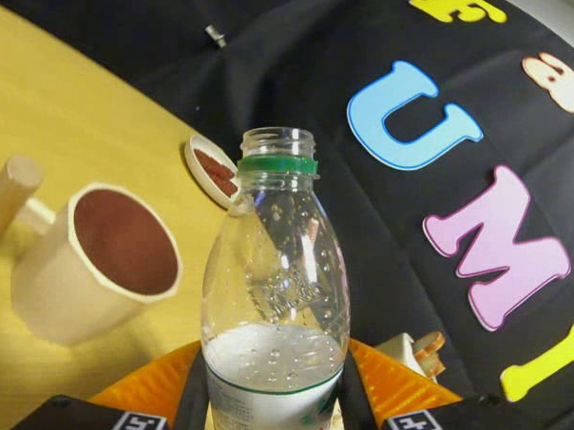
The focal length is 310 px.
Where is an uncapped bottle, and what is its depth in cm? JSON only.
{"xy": [276, 307], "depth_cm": 9.9}
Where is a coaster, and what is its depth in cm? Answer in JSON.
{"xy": [212, 170], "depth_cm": 62.0}
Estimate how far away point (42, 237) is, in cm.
12.7
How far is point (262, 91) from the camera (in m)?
0.959
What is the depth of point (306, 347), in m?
0.099
